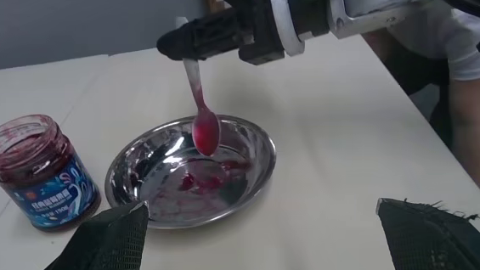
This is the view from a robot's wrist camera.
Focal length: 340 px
To move the jam jar @ [31, 159] farther from the middle of the picture, which way would it have to go, left or right? Left
Would the spoon @ [206, 126] have to move leftward in the image to sit directly above or below the jam jar @ [31, 159]? Yes
